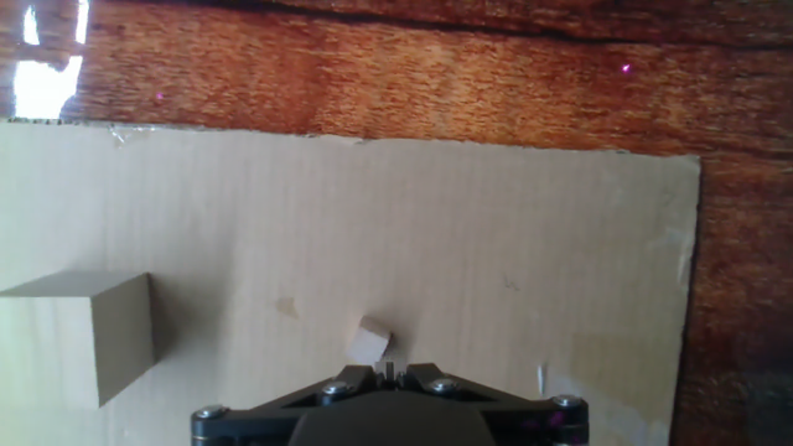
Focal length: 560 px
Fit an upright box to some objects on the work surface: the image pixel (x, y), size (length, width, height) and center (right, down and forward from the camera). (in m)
1. small wooden cube: [371, 338]; [0.025, 0.020, 0.022]; [-0.016, 0.071, 0.342] m

